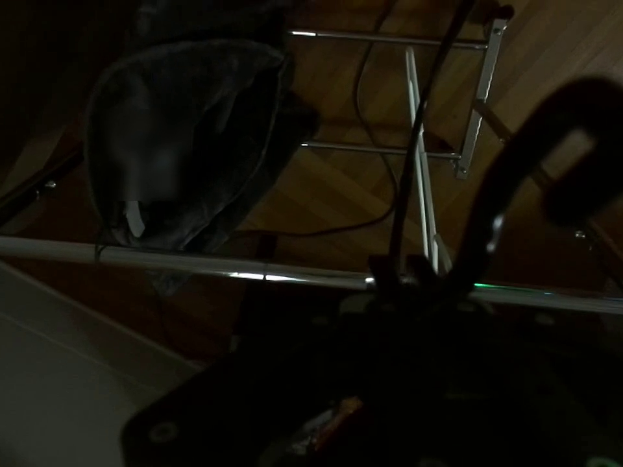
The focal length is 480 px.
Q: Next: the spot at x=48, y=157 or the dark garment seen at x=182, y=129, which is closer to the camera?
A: the dark garment seen at x=182, y=129
